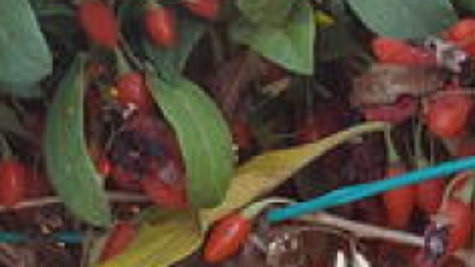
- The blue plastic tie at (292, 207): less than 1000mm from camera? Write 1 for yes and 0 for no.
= 1
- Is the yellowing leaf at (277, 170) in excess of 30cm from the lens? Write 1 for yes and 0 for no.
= 1
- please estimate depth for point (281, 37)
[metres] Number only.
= 0.558
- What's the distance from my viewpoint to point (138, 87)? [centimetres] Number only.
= 55.6
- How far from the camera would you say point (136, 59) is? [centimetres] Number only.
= 56.7
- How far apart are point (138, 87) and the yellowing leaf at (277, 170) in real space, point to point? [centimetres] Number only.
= 4.0
